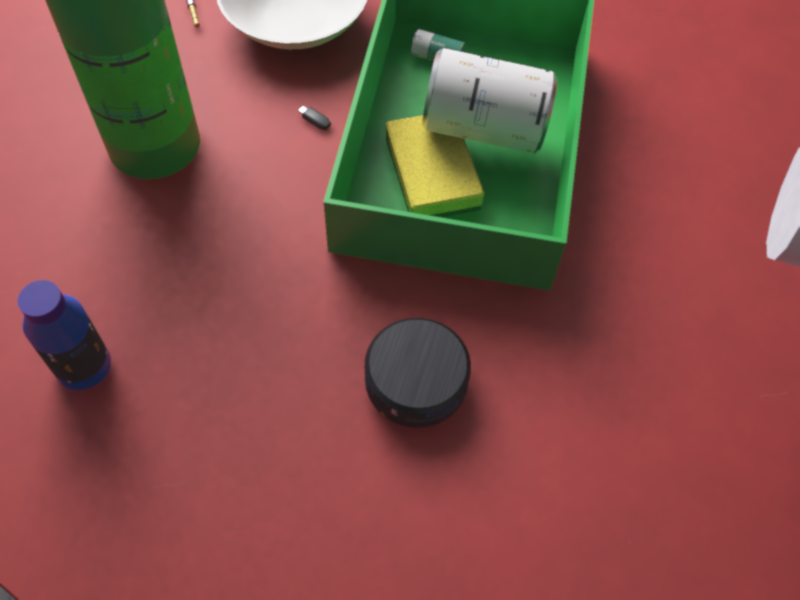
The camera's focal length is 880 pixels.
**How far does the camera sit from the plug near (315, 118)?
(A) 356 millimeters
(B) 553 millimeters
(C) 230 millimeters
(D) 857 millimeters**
D

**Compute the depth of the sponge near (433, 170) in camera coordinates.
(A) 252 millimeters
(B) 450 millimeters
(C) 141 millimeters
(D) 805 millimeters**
D

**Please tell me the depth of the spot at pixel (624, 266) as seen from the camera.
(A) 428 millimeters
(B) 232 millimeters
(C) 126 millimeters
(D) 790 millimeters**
D

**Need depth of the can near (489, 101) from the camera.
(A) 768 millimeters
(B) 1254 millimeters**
A

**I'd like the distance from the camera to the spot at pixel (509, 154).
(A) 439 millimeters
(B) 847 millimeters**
B

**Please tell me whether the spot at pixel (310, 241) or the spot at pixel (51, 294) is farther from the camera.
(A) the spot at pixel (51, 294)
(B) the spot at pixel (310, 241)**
B

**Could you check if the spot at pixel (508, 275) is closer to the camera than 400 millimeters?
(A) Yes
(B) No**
B

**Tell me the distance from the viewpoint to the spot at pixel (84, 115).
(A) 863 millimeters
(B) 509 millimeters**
A

